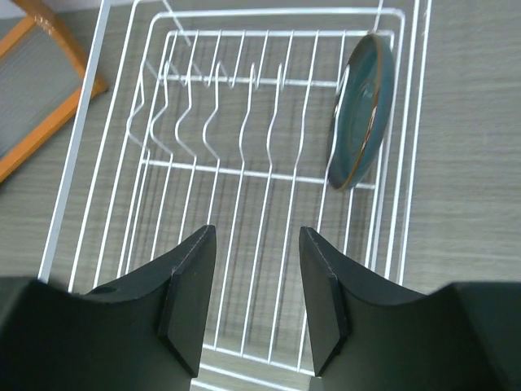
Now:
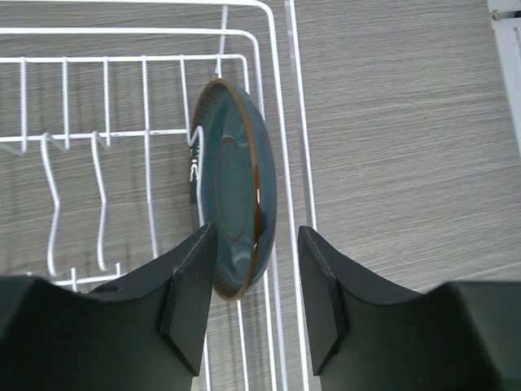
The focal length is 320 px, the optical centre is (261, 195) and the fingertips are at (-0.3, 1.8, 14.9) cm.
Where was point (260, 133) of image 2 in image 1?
[387, 75]
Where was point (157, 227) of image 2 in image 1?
[300, 154]
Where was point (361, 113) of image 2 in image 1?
[496, 88]
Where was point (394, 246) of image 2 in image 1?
[509, 212]
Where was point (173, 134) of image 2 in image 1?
[326, 87]
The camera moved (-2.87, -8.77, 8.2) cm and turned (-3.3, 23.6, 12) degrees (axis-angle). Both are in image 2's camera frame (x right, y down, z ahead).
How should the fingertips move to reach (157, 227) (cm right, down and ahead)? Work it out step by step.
Match in image 1: (300, 154)
Lens distortion: small
Corrected for the turn = (300, 154) rotated by (3.3, -23.6, -12) degrees = (154, 140)
Shift in y = 140 - 227 = -87 px
Pixels from centre = 140 - 195 = -55 px
Depth = (focal length * move down - pixels from centre * move ahead) / shift = (320 * (-8.77) - (-55) * 8.2) / (-87) = (-2806.4 - (-451)) / (-87) = -2355.4 / (-87) = 27.1 cm
Right of the camera = (x - centre x) * depth / focal length = (157 - 261) * 27.1 / 320 = -8.8 cm
Down from the camera = (y - centre y) * depth / focal length = (227 - 195) * 27.1 / 320 = 2.7 cm
Offset = (right, down, depth) - fingertips = (-8.8, 2.7, 27.1) - (-0.3, 1.8, 14.9) = (-8.5, 0.9, 12.2) cm
Between the fingers? no
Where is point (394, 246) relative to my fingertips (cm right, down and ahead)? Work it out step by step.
Match in image 1: (509, 212)
Lens distortion: small
Corrected for the turn = (509, 212) rotated by (3.3, -23.6, -12) degrees = (340, 162)
Shift in y = 162 - 246 = -84 px
Pixels from centre = 162 - 195 = -33 px
Depth = (focal length * move down - pixels from centre * move ahead) / shift = (320 * (-8.77) - (-33) * 8.2) / (-84) = (-2806.4 - (-270.6)) / (-84) = -2535.8 / (-84) = 30.2 cm
Right of the camera = (x - centre x) * depth / focal length = (394 - 261) * 30.2 / 320 = 12.6 cm
Down from the camera = (y - centre y) * depth / focal length = (246 - 195) * 30.2 / 320 = 4.8 cm
Offset = (right, down, depth) - fingertips = (12.6, 4.8, 30.2) - (-0.3, 1.8, 14.9) = (12.9, 3.0, 15.3) cm
Between the fingers? no
